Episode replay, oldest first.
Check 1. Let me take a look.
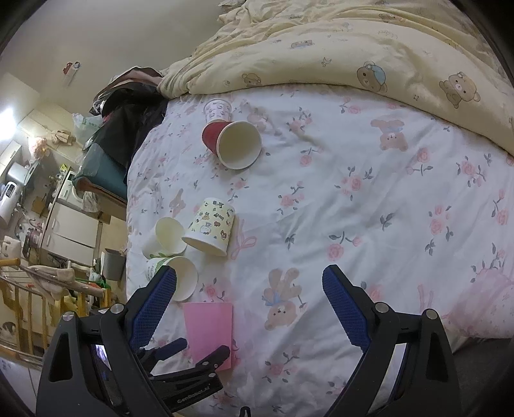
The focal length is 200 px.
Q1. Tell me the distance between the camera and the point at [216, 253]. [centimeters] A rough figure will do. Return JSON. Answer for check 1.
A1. {"answer_cm": 30}

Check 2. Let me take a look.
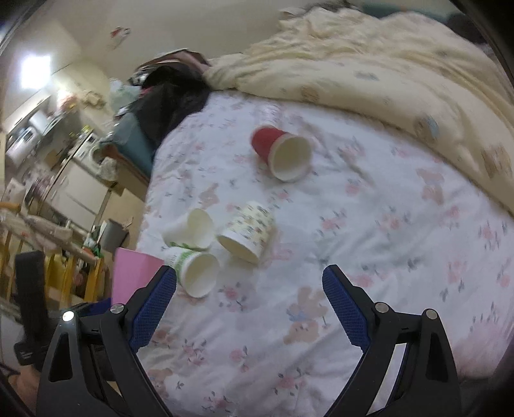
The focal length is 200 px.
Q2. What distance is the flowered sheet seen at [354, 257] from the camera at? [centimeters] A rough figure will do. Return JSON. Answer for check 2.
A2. {"answer_cm": 23}

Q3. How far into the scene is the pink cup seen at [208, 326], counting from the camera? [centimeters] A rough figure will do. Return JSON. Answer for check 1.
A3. {"answer_cm": 23}

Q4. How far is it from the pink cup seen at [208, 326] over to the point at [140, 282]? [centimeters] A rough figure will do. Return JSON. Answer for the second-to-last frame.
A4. {"answer_cm": 25}

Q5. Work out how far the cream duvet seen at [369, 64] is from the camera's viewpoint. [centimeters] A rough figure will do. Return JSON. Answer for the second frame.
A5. {"answer_cm": 32}

